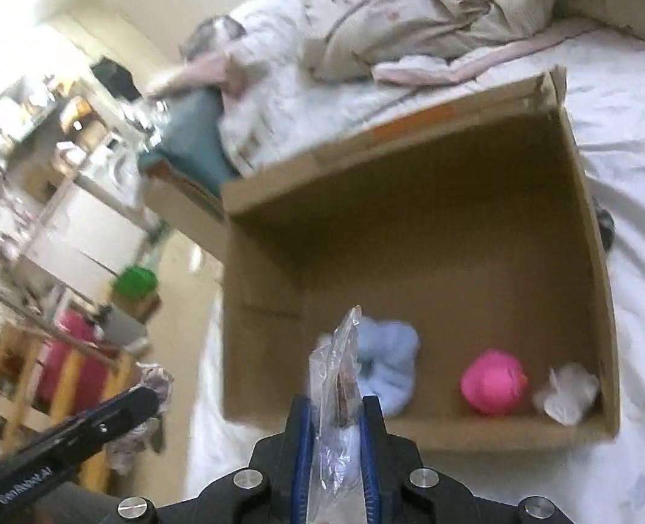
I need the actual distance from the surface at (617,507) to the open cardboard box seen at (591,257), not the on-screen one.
16.4 cm
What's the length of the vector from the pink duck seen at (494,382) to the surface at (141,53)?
396.0 cm
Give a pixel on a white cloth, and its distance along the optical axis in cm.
(567,394), 17.1 cm
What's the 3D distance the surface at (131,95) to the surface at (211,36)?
260.1 cm
